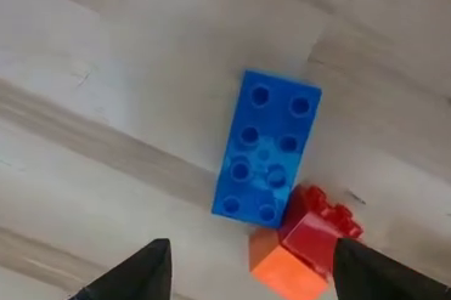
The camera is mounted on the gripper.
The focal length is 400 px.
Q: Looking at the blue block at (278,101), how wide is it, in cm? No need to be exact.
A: 3 centimetres.
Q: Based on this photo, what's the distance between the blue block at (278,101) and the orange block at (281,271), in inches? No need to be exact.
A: 3 inches.
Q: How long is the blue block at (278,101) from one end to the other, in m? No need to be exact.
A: 0.06 metres.
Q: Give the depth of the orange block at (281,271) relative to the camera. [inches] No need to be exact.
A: 7 inches.
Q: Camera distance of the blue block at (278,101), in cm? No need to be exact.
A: 16 centimetres.
